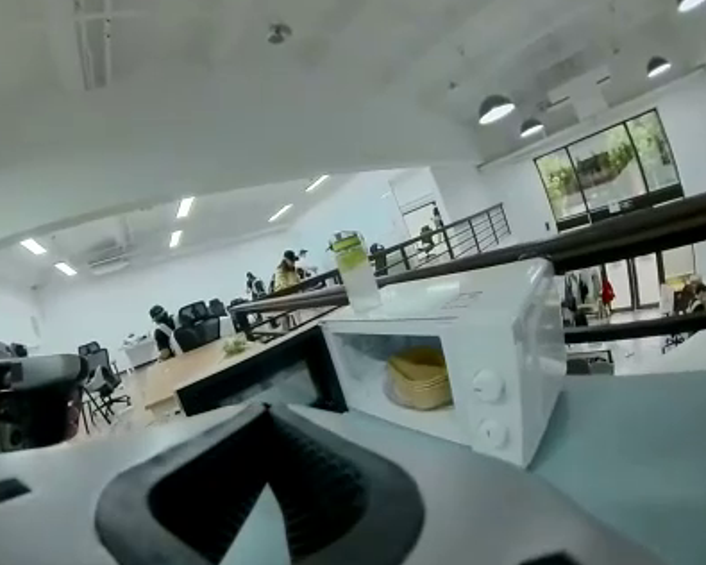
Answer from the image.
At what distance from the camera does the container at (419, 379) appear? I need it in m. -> approx. 0.53 metres
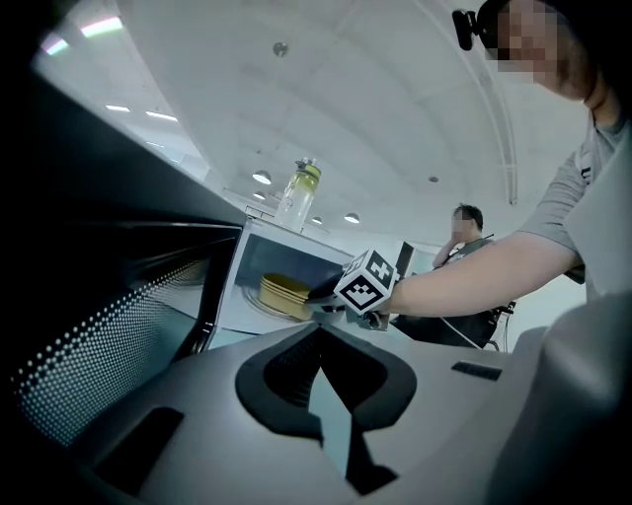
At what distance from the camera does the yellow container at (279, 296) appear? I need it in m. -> approx. 0.36 metres
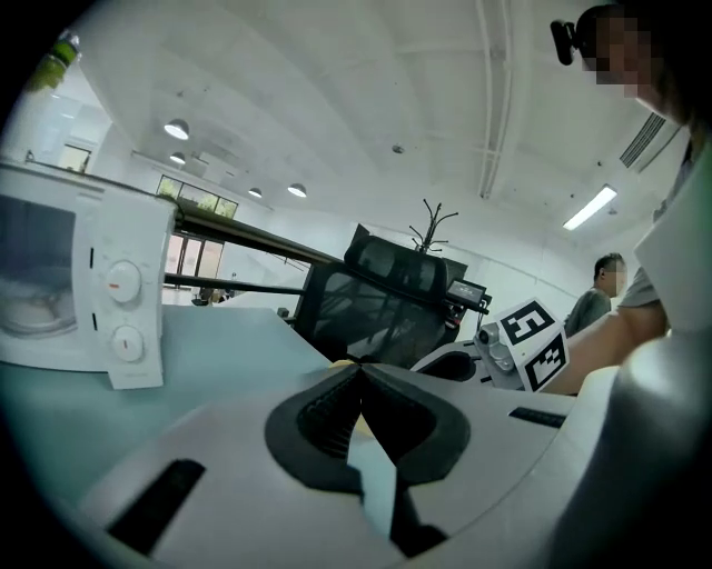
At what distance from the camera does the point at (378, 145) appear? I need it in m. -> approx. 2.91 metres
